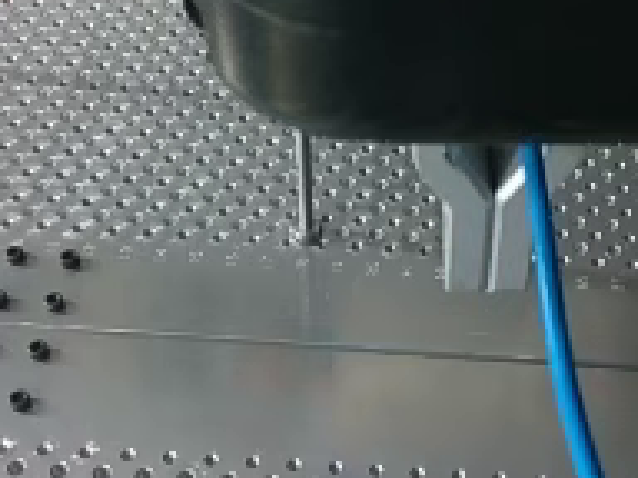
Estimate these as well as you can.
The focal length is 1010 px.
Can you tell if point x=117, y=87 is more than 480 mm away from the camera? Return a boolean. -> true
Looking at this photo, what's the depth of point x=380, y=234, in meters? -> roughly 0.588 m
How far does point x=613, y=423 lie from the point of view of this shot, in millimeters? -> roughly 503 mm
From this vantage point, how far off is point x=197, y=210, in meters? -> roughly 0.601 m
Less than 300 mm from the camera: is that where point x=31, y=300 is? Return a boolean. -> false
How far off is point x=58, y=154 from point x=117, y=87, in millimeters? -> roughly 67 mm
